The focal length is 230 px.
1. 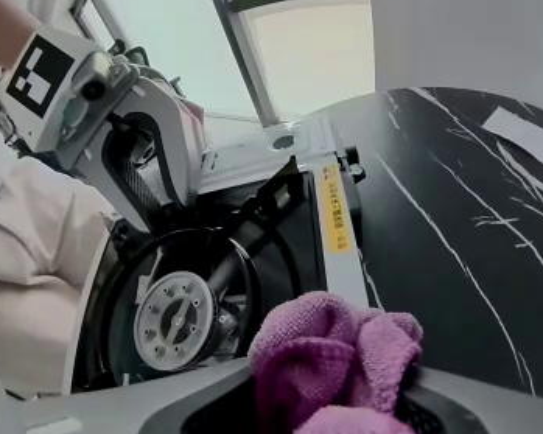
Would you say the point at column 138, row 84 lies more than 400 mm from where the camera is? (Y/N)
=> N
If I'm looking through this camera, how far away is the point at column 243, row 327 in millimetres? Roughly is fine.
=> 122
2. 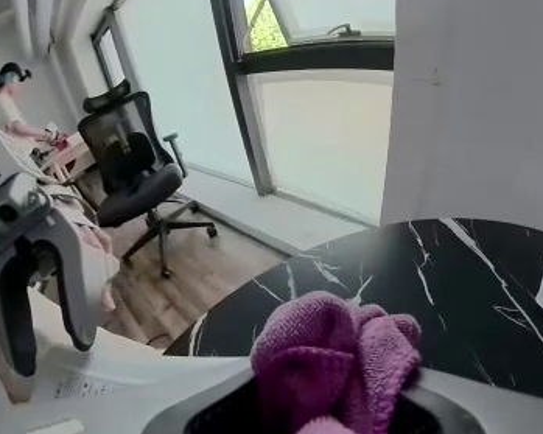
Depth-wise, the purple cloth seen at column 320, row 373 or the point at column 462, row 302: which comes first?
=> purple cloth seen at column 320, row 373
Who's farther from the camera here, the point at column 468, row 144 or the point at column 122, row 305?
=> point at column 122, row 305
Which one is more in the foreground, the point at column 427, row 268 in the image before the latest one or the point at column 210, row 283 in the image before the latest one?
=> point at column 210, row 283 in the image before the latest one
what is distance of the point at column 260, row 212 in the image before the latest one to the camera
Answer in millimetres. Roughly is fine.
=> 170
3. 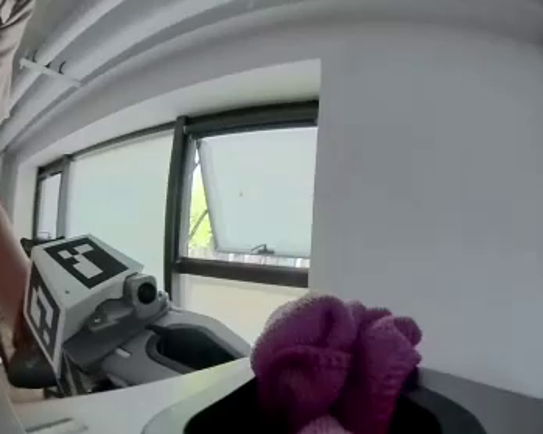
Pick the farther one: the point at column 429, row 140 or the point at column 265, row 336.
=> point at column 429, row 140
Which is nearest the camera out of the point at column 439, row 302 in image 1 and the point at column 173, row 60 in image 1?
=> point at column 439, row 302 in image 1
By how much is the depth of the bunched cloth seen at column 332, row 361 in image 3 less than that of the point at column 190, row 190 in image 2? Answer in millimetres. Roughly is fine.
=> 1872
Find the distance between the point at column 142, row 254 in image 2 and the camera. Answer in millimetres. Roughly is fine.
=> 1585
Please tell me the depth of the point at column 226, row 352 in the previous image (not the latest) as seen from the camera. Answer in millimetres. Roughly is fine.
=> 213
